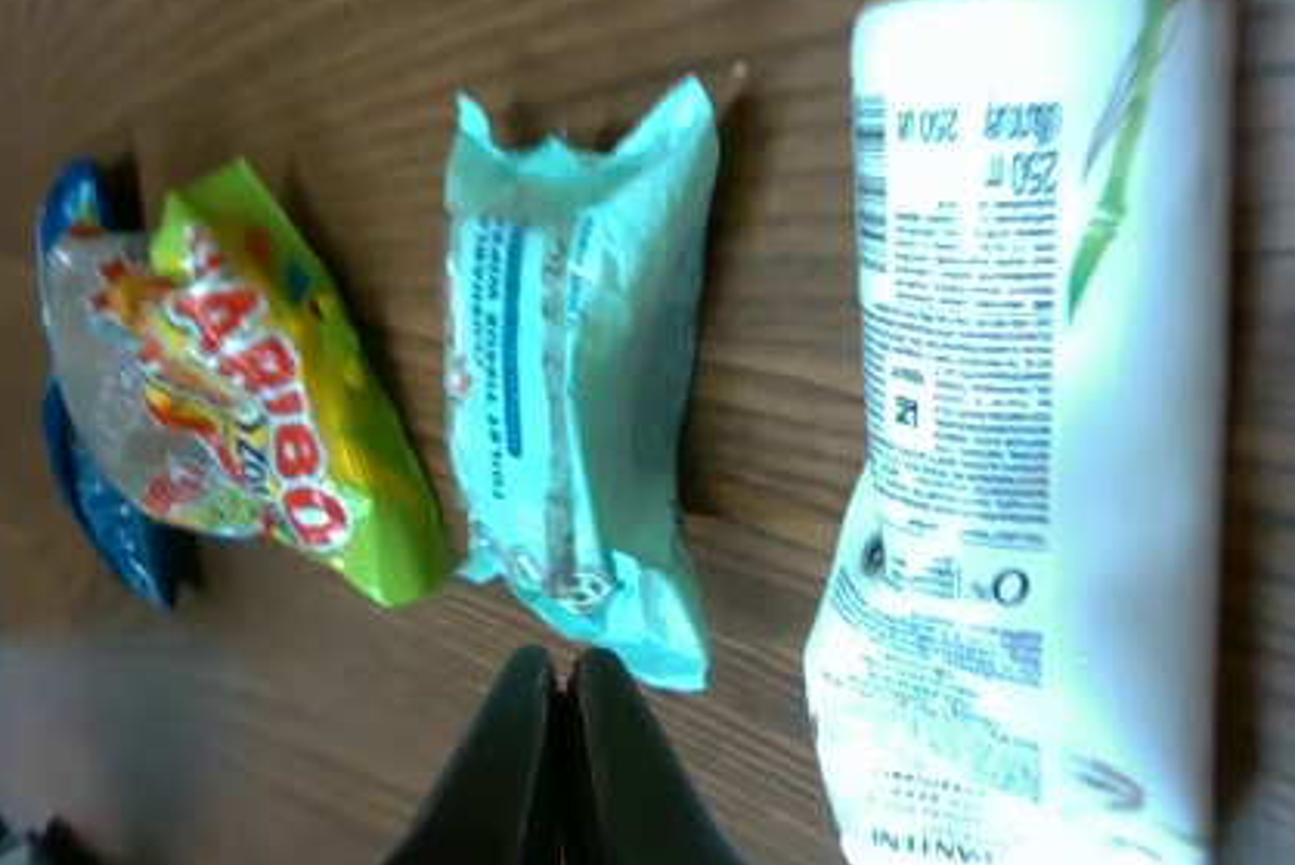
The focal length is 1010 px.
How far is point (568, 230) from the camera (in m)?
0.193
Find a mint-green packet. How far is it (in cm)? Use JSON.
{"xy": [577, 224], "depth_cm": 19.2}
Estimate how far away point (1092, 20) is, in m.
0.124
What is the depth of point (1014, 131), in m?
0.130
